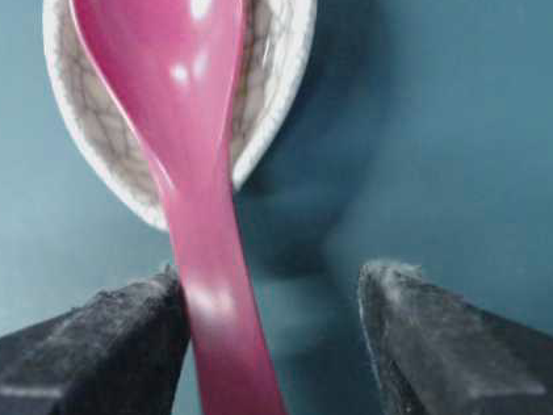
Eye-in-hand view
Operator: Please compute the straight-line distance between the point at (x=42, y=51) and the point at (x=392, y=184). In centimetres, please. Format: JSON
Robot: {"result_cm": 10.2}
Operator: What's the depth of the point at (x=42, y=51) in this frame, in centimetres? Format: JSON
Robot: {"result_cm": 23.3}
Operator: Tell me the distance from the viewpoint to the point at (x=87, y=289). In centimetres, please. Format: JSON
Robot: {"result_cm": 20.7}
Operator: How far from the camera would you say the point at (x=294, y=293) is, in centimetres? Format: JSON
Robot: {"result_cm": 19.7}
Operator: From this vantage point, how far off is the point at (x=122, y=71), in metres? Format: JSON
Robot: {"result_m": 0.196}
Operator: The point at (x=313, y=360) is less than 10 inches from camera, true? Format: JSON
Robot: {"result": true}
